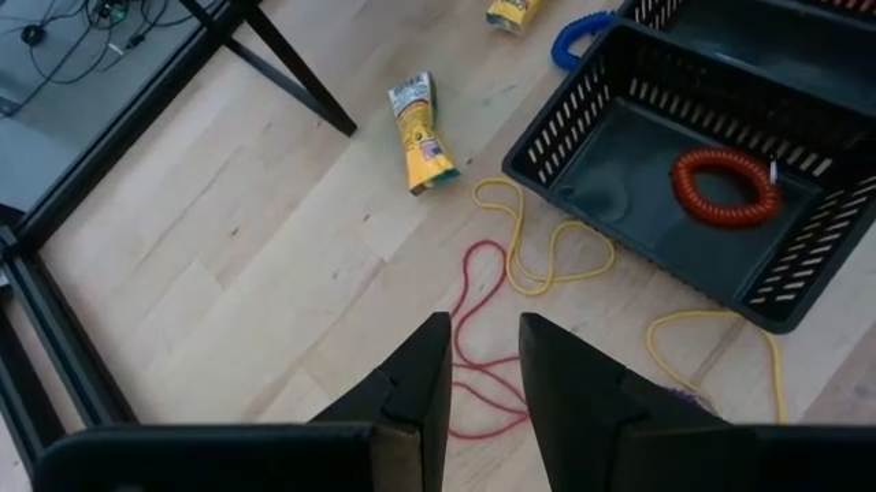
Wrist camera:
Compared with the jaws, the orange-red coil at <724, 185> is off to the right.
